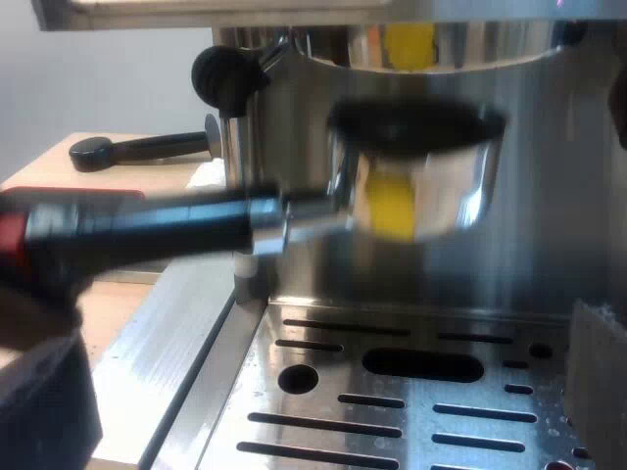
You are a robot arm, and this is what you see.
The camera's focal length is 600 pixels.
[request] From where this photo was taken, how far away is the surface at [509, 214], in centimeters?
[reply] 28.5 cm
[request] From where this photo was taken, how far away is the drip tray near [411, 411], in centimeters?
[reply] 25.9 cm
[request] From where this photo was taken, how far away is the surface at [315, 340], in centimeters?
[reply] 30.1 cm
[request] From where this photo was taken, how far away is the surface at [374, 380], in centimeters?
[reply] 27.6 cm
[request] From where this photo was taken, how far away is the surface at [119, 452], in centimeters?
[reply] 25.7 cm
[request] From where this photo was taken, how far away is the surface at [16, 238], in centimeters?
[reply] 18.9 cm
